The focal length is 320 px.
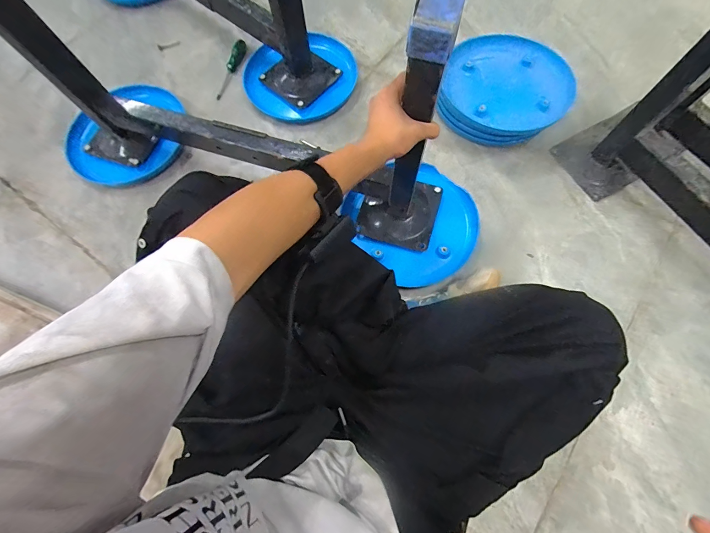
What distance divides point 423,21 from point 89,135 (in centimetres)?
87.8

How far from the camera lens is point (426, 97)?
376mm

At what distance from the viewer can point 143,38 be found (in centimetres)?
91.3

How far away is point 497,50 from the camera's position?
77.8 centimetres

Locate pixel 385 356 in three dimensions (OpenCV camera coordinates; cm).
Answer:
(4.2, 12.6, 44.8)

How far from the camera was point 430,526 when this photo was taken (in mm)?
381

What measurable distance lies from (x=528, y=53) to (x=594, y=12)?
37.7 centimetres

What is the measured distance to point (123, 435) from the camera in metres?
0.178

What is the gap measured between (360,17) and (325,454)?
110.0 centimetres

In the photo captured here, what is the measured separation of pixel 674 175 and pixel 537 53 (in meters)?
0.405

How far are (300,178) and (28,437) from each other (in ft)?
0.775

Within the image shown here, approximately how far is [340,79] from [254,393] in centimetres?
78.6

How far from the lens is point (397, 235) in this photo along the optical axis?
2.244 ft

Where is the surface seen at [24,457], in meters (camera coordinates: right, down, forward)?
(-0.139, 0.081, 0.135)

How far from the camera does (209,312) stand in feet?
0.681

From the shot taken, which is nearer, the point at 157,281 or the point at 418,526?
the point at 157,281

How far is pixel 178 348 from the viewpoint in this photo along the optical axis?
0.195 m

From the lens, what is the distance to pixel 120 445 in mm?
178

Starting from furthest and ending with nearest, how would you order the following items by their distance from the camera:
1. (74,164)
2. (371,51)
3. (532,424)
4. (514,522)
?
1. (371,51)
2. (74,164)
3. (514,522)
4. (532,424)

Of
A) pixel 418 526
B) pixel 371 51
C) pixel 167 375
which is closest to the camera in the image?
pixel 167 375

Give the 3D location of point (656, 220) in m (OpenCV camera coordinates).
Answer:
(0.652, -0.098, 0.692)

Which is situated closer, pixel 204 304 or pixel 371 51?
pixel 204 304

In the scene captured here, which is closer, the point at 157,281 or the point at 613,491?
the point at 157,281
